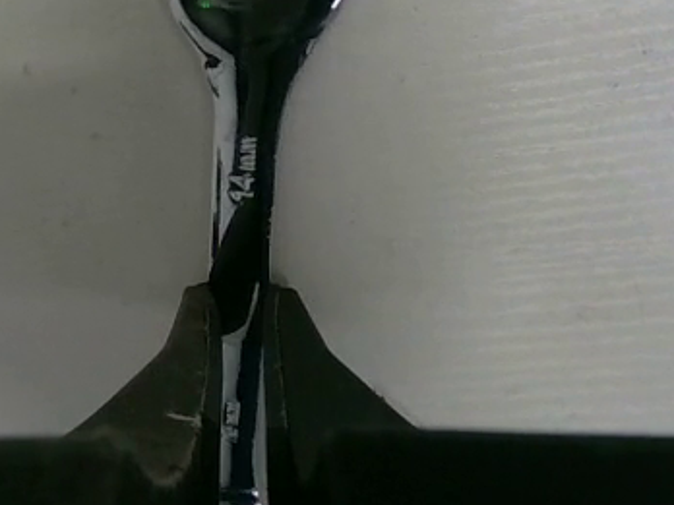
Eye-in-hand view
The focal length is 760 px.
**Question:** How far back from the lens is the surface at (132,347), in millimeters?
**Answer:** approx. 160 millimeters

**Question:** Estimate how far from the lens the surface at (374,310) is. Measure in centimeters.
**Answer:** approx. 15.3 centimeters

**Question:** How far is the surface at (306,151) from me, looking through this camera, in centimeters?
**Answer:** approx. 13.7 centimeters

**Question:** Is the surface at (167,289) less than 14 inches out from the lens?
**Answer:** yes

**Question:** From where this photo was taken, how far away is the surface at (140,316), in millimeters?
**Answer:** approx. 156 millimeters

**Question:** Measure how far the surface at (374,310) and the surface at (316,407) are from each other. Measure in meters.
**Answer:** approx. 0.066 meters

